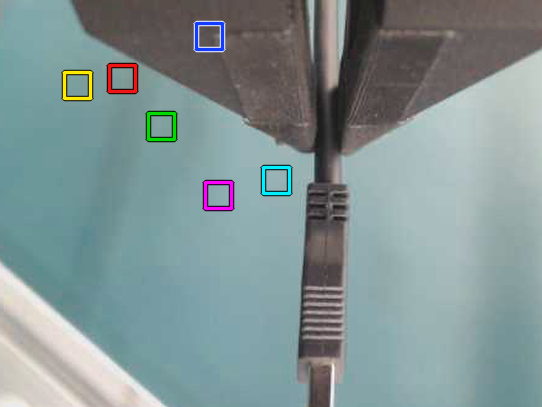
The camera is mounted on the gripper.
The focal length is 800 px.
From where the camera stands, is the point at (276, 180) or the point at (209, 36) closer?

point at (209, 36)

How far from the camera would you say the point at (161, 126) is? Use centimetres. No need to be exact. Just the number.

38

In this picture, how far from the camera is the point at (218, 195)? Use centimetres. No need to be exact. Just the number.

37

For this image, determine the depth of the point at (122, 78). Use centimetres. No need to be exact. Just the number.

40

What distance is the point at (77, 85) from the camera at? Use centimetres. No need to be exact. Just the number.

39

